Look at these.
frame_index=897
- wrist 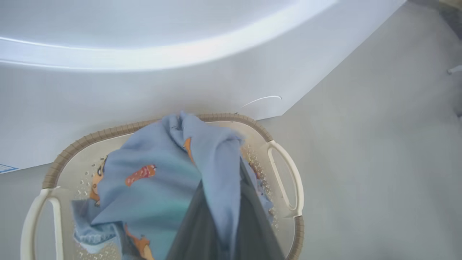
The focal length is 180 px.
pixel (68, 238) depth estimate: 18.6 centimetres
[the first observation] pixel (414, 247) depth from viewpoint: 44.0 centimetres
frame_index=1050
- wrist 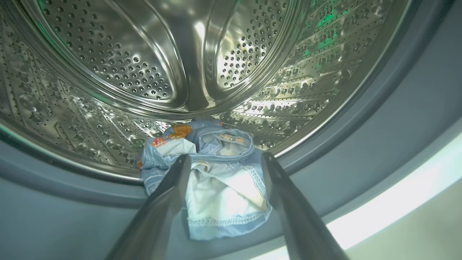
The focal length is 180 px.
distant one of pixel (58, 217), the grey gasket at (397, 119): the grey gasket at (397, 119)
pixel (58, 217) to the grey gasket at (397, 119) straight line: 24.4 centimetres
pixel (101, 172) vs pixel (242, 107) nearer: pixel (101, 172)
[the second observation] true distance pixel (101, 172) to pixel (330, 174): 19.6 centimetres
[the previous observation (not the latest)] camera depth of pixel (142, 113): 21.7 centimetres
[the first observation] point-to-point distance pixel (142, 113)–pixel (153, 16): 11.8 centimetres
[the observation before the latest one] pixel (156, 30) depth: 14.6 centimetres
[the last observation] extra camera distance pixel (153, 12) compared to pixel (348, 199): 15.0 centimetres
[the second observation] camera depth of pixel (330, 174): 16.1 centimetres
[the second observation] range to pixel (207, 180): 15.1 centimetres
